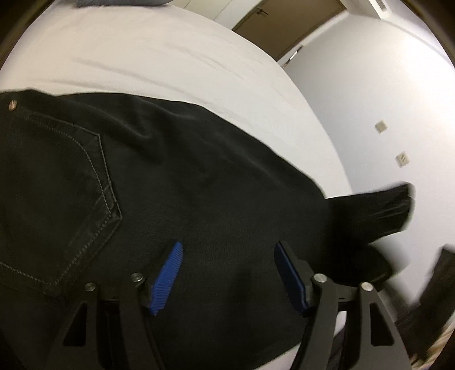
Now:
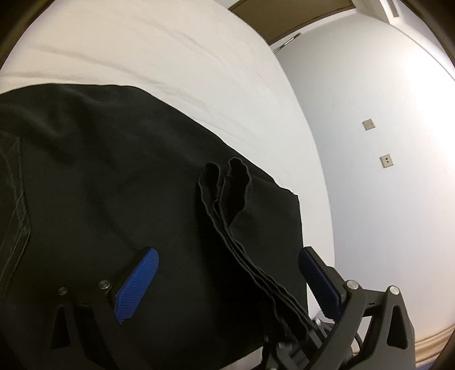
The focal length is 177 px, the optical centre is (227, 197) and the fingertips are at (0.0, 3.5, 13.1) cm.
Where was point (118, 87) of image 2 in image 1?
[186, 103]
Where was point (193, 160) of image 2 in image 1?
[256, 165]
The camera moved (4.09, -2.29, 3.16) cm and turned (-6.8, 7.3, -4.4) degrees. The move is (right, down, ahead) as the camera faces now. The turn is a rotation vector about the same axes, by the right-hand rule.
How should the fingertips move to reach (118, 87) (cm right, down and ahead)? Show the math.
Same point in image 1: (186, 103)
Lens distortion: too large to triangulate
Depth ≈ 11.8 cm
Right of the camera ≈ -10.3 cm
Down from the camera ≈ -10.3 cm
From the fingertips = (right, down, depth) − fingertips = (-10.3, -10.3, 11.8) − (0.0, 3.5, 13.1) = (-10.3, -13.8, -1.3) cm
Between the fingers? no
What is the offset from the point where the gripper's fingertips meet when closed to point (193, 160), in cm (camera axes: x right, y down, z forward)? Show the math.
Same point in image 1: (256, 165)
Lens distortion: small
Without the rotation = (256, 165) rotated by (6.8, -7.3, 4.4) degrees = (237, 145)
Shift in x = 237 − 193 = 44 px
Pixels from centre = 237 − 227 = 10 px
Depth = (focal length × move right − pixels from centre × move ahead) ÷ shift = (177 × 4.09 − 10 × 3.16) ÷ 44 = (723.93 − 31.6) ÷ 44 = 692.33 ÷ 44 = 15.7 cm
Right of the camera ≈ -3.2 cm
Down from the camera ≈ -3.3 cm
From the fingertips = (right, down, depth) − fingertips = (-3.2, -3.3, 15.7) − (0.0, 3.5, 13.1) = (-3.2, -6.8, 2.6) cm
Between the fingers? no
